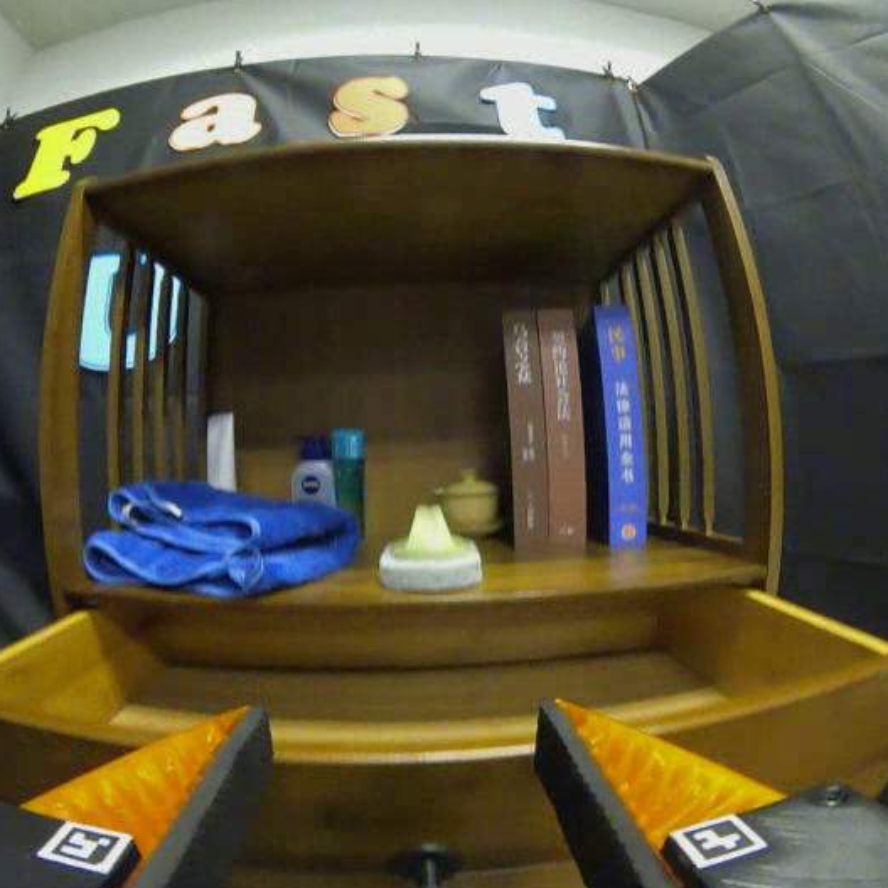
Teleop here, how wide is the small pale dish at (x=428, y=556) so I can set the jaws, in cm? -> It's about 7 cm across.
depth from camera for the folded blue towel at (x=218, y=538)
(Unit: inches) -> Around 15 in.
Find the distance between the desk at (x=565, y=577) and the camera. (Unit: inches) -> Roughly 15 in.
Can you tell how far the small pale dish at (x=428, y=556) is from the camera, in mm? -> That's 381 mm.
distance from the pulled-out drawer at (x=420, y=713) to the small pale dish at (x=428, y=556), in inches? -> Roughly 5 in.
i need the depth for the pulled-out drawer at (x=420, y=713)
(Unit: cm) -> It's roughly 38 cm from the lens.
